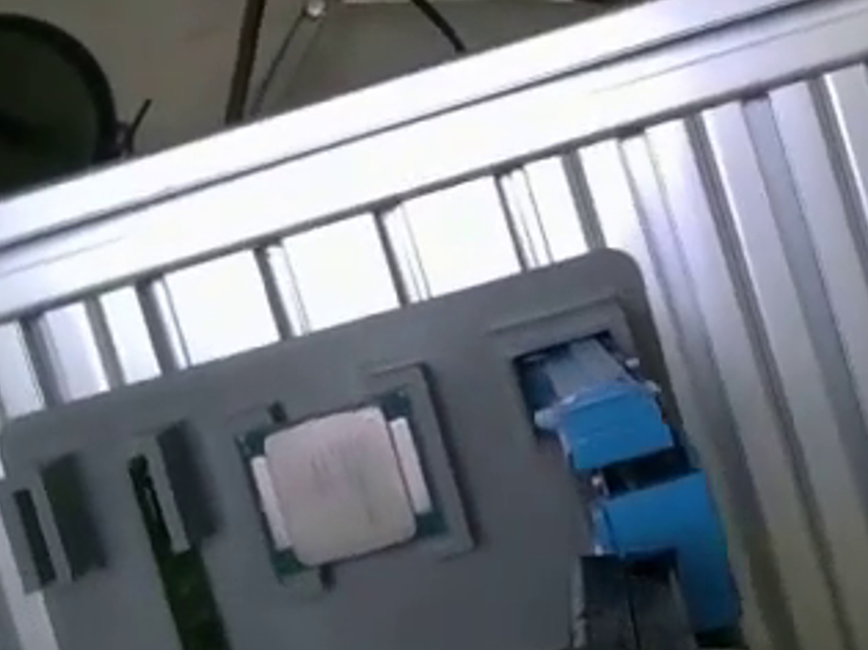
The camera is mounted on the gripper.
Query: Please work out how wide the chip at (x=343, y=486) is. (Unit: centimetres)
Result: The chip at (x=343, y=486): about 5 cm.
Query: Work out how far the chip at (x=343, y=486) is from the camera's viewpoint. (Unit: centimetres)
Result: Looks like 33 cm.
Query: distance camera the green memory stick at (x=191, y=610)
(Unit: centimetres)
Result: Depth: 33 cm.
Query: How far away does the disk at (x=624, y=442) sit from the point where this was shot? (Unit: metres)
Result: 0.19 m or so.
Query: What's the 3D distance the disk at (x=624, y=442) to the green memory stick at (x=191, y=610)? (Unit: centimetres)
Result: 19 cm or so.
